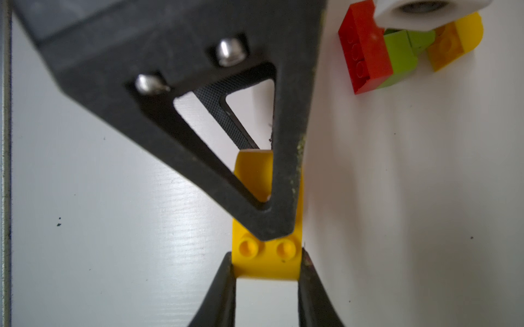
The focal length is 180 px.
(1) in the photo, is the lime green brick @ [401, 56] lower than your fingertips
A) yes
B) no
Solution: B)
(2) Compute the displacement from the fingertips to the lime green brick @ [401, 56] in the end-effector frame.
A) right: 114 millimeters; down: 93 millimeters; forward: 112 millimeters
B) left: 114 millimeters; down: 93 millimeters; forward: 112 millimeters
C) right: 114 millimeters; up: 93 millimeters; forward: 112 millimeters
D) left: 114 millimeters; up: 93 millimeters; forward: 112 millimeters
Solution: C)
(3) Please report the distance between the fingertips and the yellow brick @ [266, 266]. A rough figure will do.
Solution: 14 millimeters
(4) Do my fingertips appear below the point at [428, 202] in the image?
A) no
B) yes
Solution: B)
